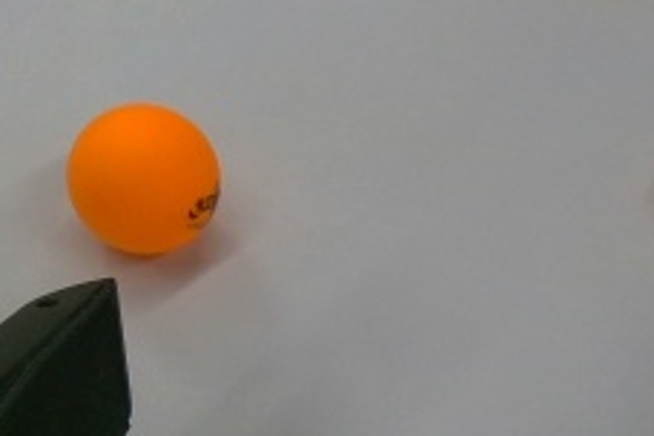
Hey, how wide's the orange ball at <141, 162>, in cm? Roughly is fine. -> The orange ball at <141, 162>: about 4cm.
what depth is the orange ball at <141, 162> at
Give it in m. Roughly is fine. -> The orange ball at <141, 162> sits about 0.16m away.
